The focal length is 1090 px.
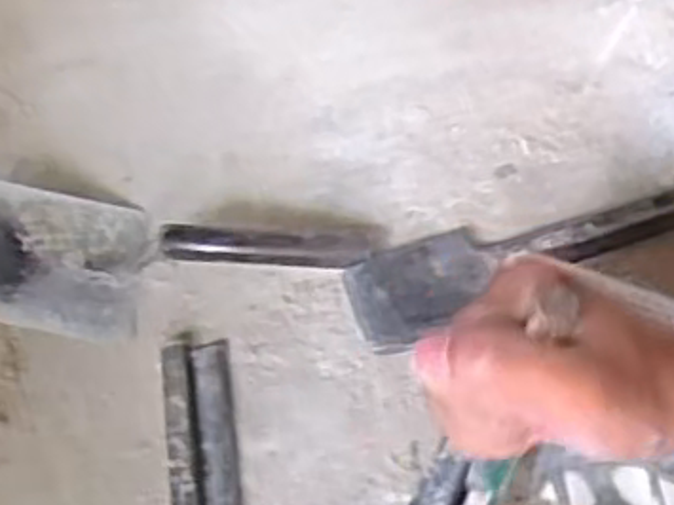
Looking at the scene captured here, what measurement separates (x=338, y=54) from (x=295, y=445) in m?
0.310

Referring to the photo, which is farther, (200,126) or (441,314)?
(200,126)

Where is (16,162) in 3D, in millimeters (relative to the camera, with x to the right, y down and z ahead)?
(-235, -66, 812)

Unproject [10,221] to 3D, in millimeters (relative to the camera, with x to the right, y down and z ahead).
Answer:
(-219, -21, 746)

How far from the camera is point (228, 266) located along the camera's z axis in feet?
2.422

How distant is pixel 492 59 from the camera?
79.8 centimetres

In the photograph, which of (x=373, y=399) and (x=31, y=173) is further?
(x=31, y=173)

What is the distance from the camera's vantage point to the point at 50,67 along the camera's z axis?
86.3 centimetres

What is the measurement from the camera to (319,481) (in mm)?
656

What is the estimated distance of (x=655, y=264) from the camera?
696 millimetres

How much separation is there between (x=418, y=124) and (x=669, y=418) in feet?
1.439

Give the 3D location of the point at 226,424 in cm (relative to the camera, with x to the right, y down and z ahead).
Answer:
(-6.8, 10.6, 68.0)

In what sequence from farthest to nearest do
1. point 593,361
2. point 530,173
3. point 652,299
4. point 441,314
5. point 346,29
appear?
point 346,29, point 530,173, point 441,314, point 652,299, point 593,361

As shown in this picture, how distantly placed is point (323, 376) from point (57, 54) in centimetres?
36.2

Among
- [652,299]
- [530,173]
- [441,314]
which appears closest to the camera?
[652,299]

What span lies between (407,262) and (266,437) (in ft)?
0.463

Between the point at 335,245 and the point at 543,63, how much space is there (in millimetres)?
219

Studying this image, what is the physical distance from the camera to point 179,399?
68.1 cm

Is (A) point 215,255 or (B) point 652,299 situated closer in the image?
(B) point 652,299

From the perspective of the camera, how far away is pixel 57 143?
2.695 feet

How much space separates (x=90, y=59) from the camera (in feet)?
2.809

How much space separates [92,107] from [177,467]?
310 millimetres

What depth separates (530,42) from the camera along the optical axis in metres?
0.802
